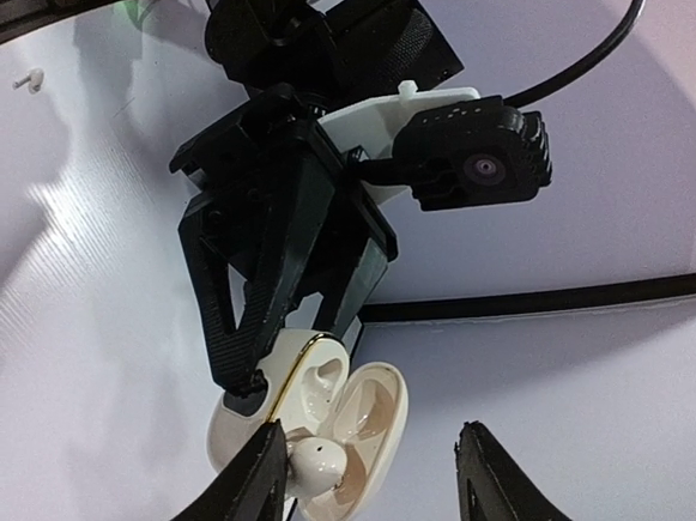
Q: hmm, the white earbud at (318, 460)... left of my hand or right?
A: left
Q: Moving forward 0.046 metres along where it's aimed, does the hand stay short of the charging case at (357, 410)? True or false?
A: false
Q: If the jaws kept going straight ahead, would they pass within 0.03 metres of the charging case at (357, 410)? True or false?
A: true
